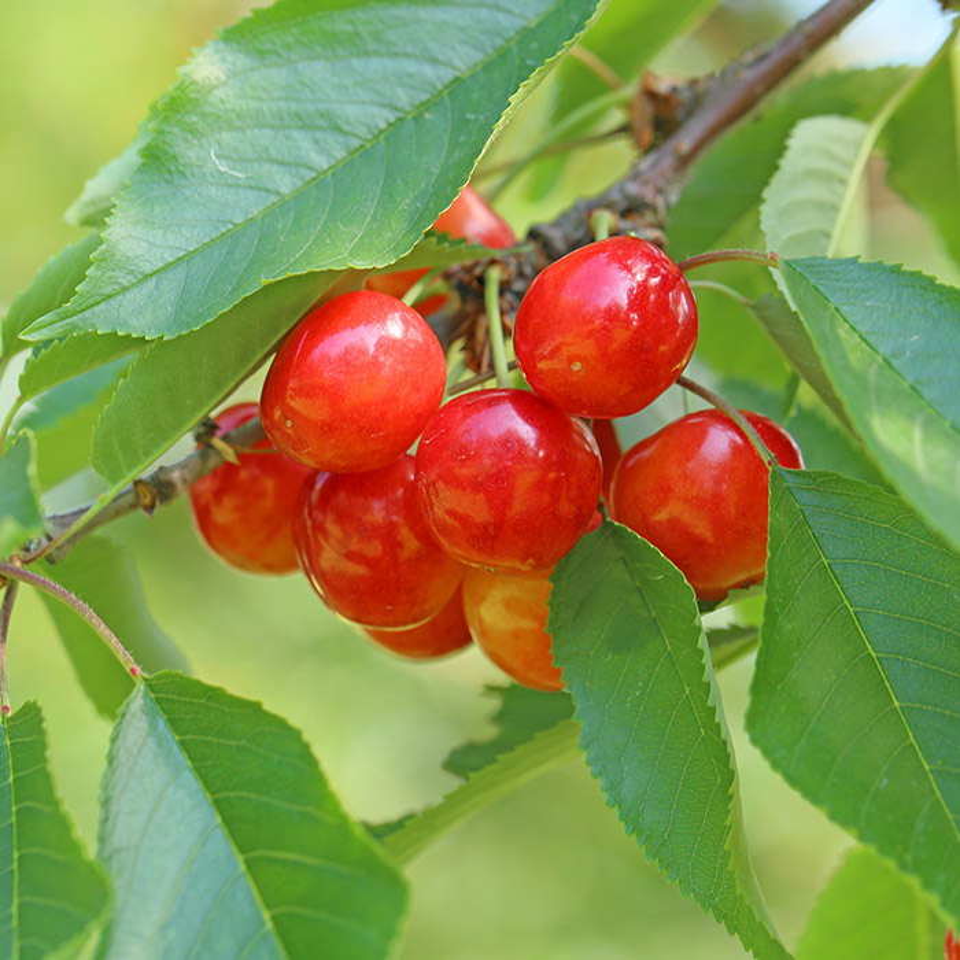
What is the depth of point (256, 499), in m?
0.493
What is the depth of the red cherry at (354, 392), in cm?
45.4
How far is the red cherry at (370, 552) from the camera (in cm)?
46.8
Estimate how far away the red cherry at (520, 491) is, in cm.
45.0
